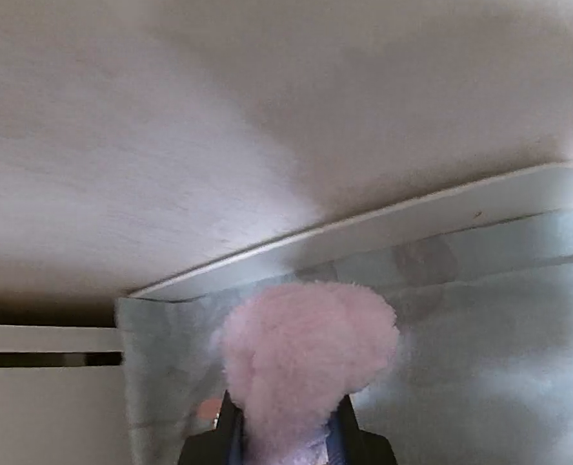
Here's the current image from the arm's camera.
Operator: Depth estimate for the surface at (134, 361), please. Give it in m.
Robot: 0.223 m
Operator: How far off is the surface at (444, 397) from whoever took this picture? Give it in m.
Robot: 0.138 m
Operator: Let me know the depth of the surface at (281, 365). Give it in m.
Robot: 0.102 m
